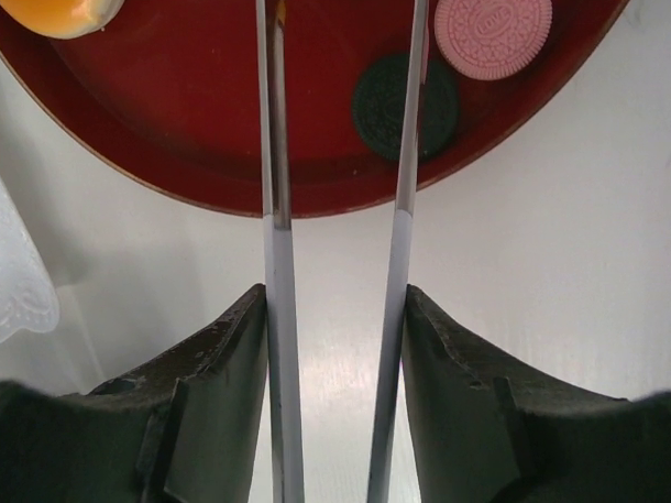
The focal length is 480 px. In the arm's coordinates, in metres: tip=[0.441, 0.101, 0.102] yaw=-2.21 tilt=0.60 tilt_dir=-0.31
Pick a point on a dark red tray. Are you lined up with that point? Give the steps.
Dark red tray: pixel (144, 87)
Spot straight below the gripper: (377, 216)
Gap right in the picture ≈ -0.117 m
Gap up in the picture ≈ 0.060 m
Picture right, in the arm's axes = (cos(yaw), sin(yaw)) = (cos(-2.21), sin(-2.21)) = (-0.597, -0.803)
Picture up, in the arm's axes = (-sin(yaw), cos(yaw)) = (0.803, -0.597)
Move = gap right × picture right + gap up × picture up = -0.117 × (-0.597, -0.803) + 0.060 × (0.803, -0.597) = (0.118, 0.058) m
Goal = tip + move = (0.441, 0.101) + (0.118, 0.058) = (0.559, 0.159) m
Length of the move = √(0.118² + 0.058²) = 0.131 m
Lined up (within 0.02 m)? 0.131 ≥ 0.02, so no
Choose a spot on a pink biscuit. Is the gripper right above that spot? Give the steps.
Pink biscuit: pixel (494, 7)
Spot straight below the gripper: (377, 216)
Gap right in the picture ≈ 0.046 m
Gap up in the picture ≈ 0.091 m
Picture right, in the arm's axes = (cos(yaw), sin(yaw)) = (cos(-2.21), sin(-2.21)) = (-0.597, -0.803)
Picture up, in the arm's axes = (-sin(yaw), cos(yaw)) = (0.803, -0.597)
Move = gap right × picture right + gap up × picture up = 0.046 × (-0.597, -0.803) + 0.091 × (0.803, -0.597) = (0.046, -0.091) m
Goal = tip + move = (0.441, 0.101) + (0.046, -0.091) = (0.487, 0.010) m
Length of the move = √(0.046² + (-0.091)²) = 0.102 m
Lined up (within 0.02 m)? 0.102 ≥ 0.02, so no
